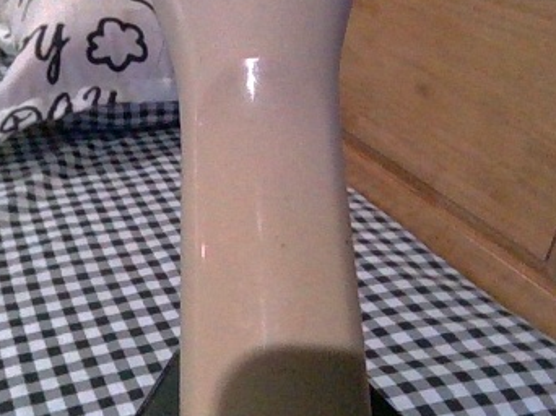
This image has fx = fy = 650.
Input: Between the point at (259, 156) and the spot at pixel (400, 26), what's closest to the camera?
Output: the point at (259, 156)
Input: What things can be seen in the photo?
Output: There is a smooth, shiny beige object up close, a checked cloth, a white pillow or cushion with black lettering, and a brown wooden panel.
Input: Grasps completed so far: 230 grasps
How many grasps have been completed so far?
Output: So far, 230 grasps have been completed.
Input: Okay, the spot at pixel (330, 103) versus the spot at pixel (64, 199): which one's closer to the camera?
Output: the spot at pixel (330, 103)
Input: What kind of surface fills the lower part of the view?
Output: Black and white checked fabric
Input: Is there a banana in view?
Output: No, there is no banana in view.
